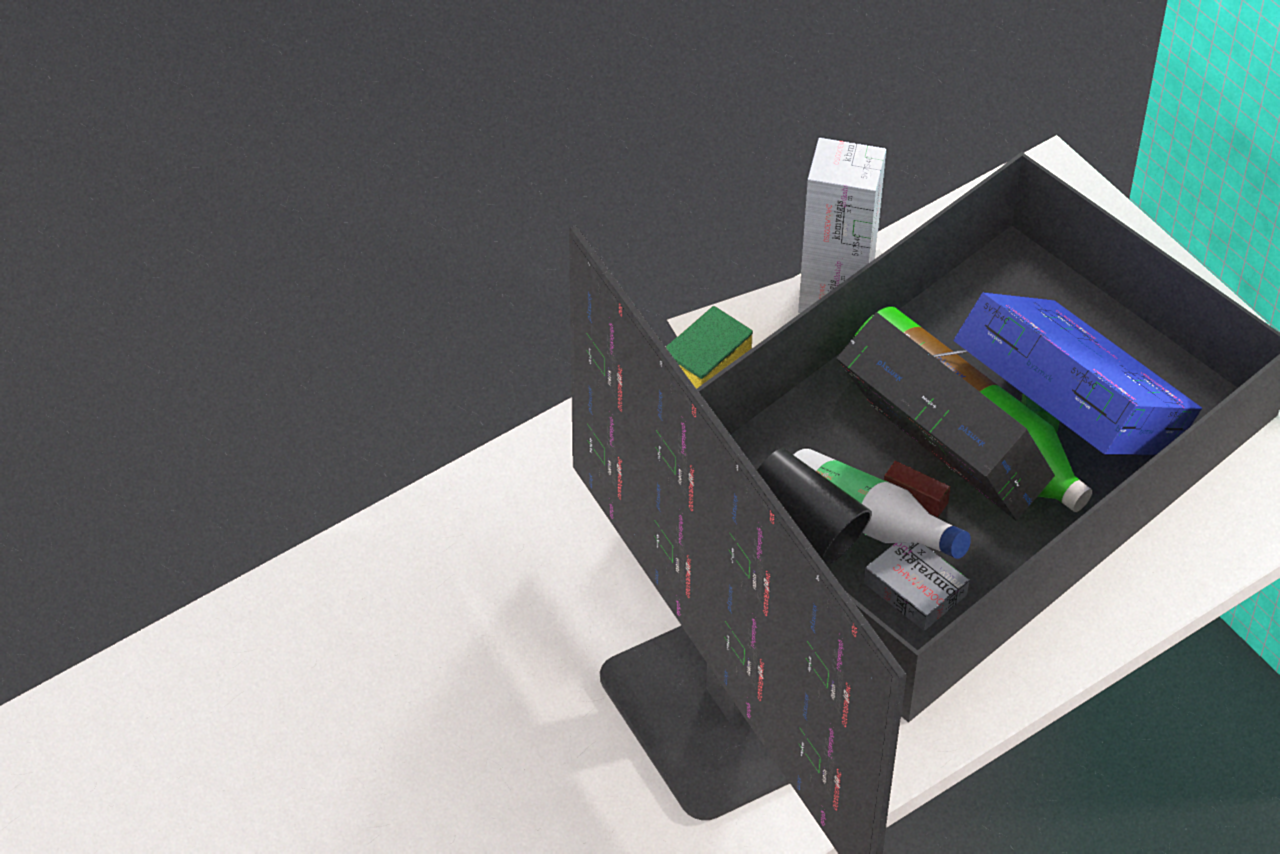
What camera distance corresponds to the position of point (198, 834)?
3.017 meters

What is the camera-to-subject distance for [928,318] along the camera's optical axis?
345.6 centimetres

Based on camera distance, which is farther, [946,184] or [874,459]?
[946,184]

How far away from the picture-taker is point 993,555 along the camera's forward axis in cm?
324.2

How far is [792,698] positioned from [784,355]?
57.3cm

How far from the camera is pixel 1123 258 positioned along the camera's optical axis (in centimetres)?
342.1

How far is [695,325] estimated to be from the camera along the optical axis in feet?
11.139

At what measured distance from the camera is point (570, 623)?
3184 millimetres

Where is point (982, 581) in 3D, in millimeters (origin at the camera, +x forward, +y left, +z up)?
(3220, -364, -164)

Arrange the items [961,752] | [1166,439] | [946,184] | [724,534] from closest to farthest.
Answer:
[724,534] < [961,752] < [1166,439] < [946,184]

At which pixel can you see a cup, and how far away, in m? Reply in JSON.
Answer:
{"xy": [815, 504], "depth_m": 3.124}

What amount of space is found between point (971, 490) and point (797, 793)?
1.618 ft

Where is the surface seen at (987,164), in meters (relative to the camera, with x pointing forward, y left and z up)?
(4.723, -0.542, 0.410)

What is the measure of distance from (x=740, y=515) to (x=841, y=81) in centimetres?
214.8

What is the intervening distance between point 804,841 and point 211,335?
5.772 feet

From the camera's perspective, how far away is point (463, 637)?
3.172 meters

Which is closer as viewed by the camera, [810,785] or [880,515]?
[810,785]

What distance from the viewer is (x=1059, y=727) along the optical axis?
4.057 meters
